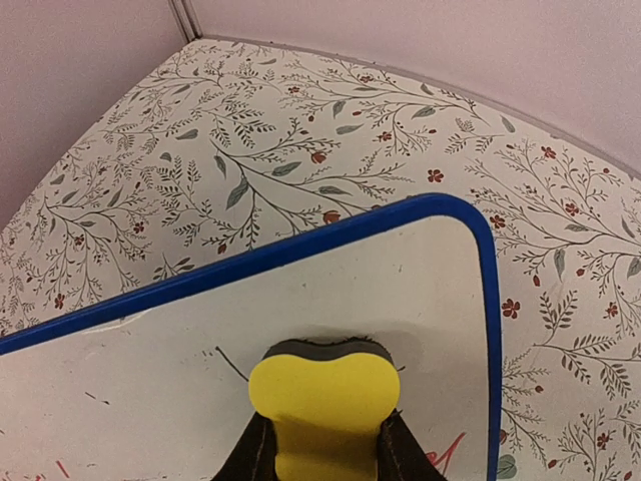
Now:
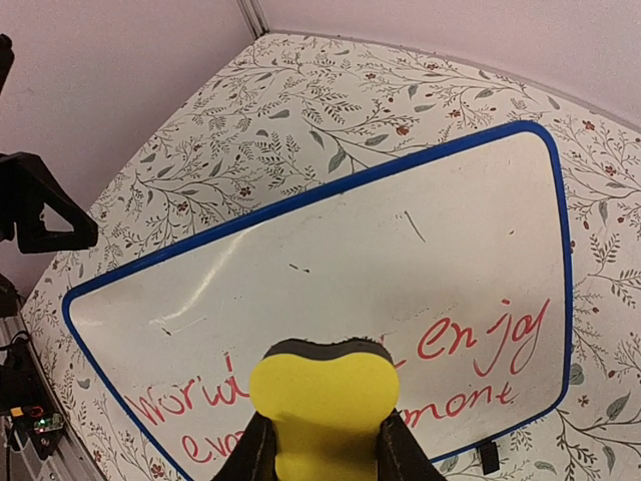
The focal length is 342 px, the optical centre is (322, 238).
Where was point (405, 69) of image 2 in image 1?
[334, 82]
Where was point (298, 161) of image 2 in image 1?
[197, 193]
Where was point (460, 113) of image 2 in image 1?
[391, 136]
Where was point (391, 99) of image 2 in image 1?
[311, 118]
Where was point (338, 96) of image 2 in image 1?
[252, 114]
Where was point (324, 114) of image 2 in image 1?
[233, 136]
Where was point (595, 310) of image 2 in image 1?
[538, 389]
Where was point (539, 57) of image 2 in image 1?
[494, 70]
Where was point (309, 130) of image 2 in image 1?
[215, 155]
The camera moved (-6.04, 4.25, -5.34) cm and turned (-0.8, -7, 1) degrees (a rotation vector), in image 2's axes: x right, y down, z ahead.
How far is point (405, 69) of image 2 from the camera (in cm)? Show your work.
Match in image 1: (334, 82)
Lens distortion: too large to triangulate
Estimated depth ≈ 44.8 cm
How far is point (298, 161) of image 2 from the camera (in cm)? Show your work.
Match in image 1: (197, 193)
Lens distortion: too large to triangulate
Estimated depth ≈ 40.1 cm
